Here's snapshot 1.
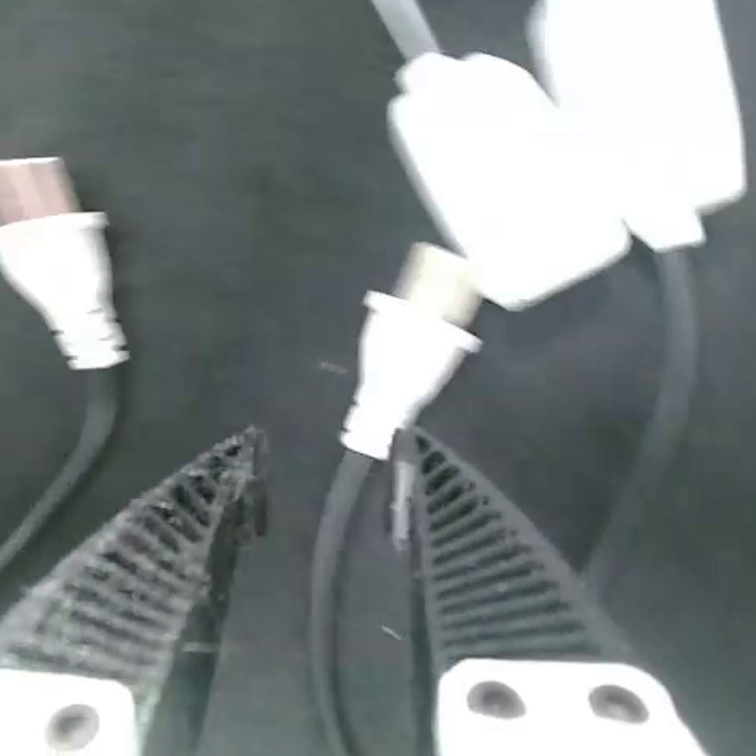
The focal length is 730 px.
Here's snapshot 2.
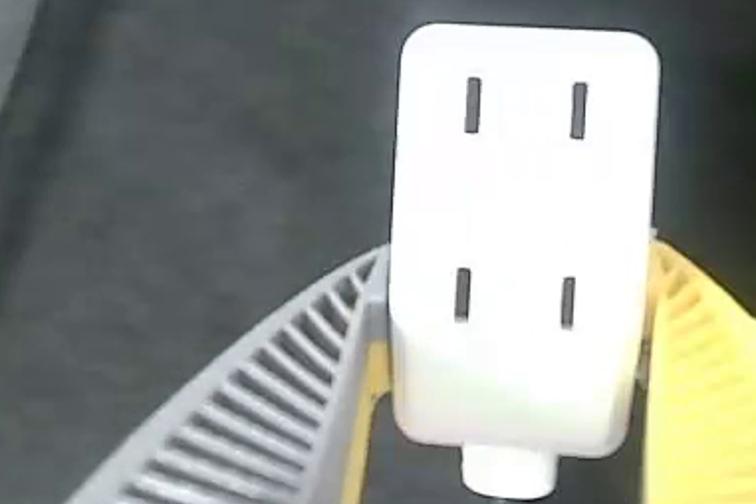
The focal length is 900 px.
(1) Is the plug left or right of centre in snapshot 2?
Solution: right
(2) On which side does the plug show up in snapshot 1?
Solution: left
